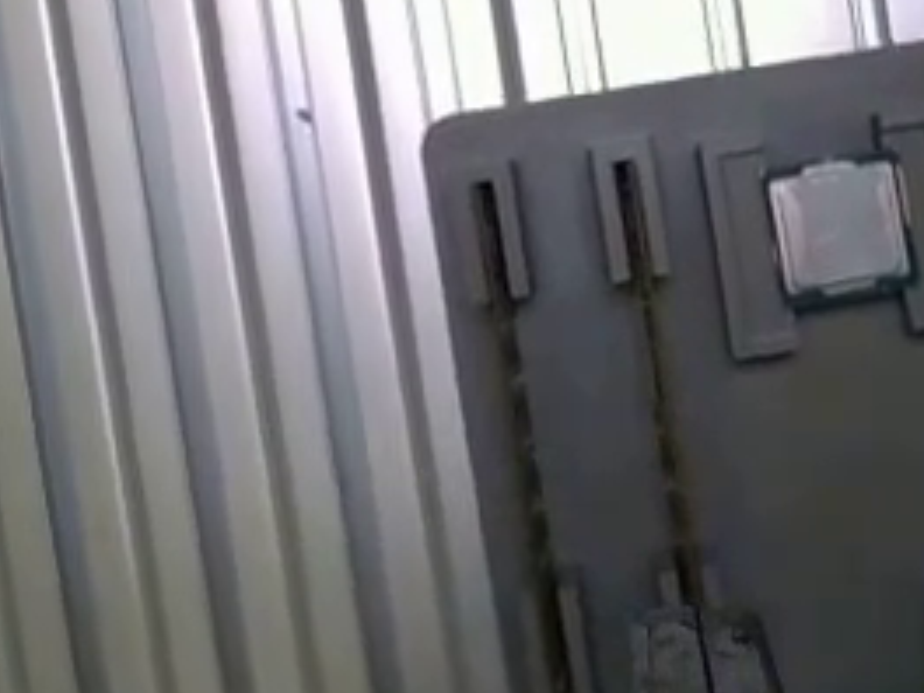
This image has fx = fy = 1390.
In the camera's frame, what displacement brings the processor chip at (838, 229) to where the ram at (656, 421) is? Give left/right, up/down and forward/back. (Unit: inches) left by 2 in, down by 2 in, forward by 0 in
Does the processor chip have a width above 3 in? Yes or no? no
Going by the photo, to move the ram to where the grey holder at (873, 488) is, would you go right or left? right
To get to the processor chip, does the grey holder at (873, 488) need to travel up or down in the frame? up
